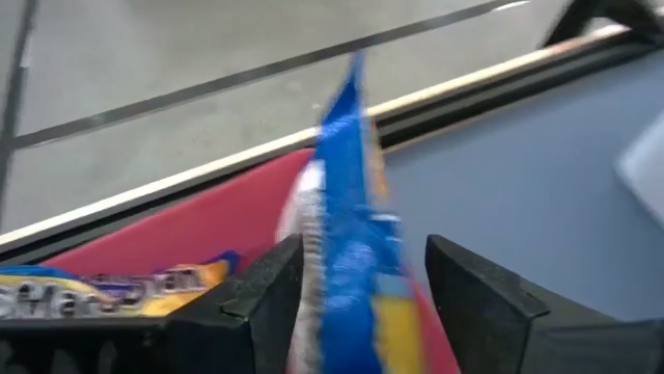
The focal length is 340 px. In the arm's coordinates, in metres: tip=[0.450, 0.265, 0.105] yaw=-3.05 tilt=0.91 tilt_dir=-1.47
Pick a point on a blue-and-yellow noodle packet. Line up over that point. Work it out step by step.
Blue-and-yellow noodle packet: pixel (348, 239)
Where the gripper would land: (365, 248)
Error right in the picture ≈ -0.006 m
Error up in the picture ≈ -0.002 m
Picture right, in the arm's axes = (cos(yaw), sin(yaw)) = (cos(-3.05), sin(-3.05)) = (-0.996, -0.091)
Picture up, in the arm's axes = (-sin(yaw), cos(yaw)) = (0.091, -0.996)
Move = error right * picture right + error up * picture up = -0.006 * (-0.996, -0.091) + (-0.002) * (0.091, -0.996) = (0.006, 0.003) m
New position = tip + move = (0.450, 0.265) + (0.006, 0.003) = (0.456, 0.268) m
Distance to move = sqrt(0.006^2 + 0.003^2) = 0.007 m
Lined up before moving (within 0.02 m)? 0.007 < 0.02, so yes
